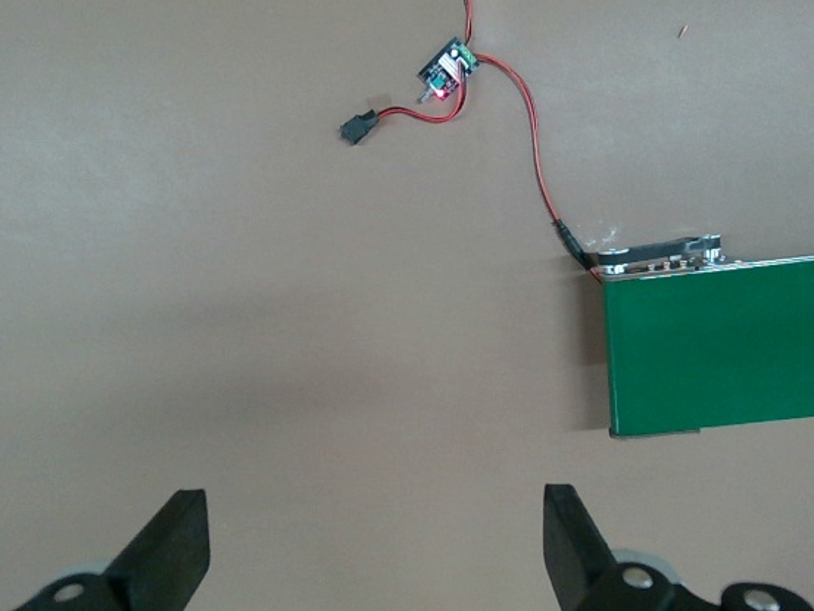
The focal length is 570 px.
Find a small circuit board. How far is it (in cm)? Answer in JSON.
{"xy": [455, 64], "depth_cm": 53.8}
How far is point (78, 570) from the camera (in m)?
0.647
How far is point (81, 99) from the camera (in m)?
0.561
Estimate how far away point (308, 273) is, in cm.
58.6
